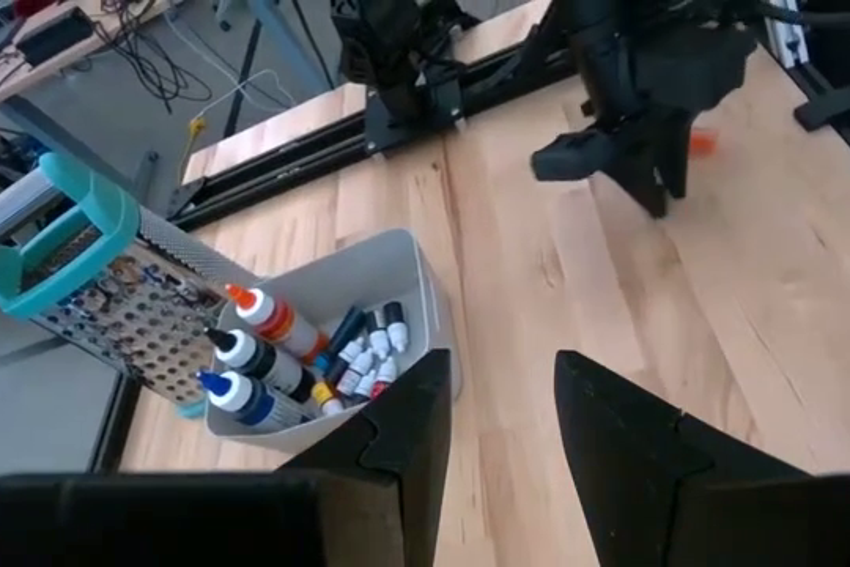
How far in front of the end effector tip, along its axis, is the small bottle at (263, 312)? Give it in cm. Approximately 29.0 centimetres.
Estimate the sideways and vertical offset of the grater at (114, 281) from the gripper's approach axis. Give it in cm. Move 28.4 centimetres left and 7.5 centimetres down.
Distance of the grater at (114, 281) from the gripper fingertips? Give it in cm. 40.5 centimetres in a straight line.
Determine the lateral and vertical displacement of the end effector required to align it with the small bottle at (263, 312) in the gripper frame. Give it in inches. Move 6.8 inches left and 4.2 inches down.
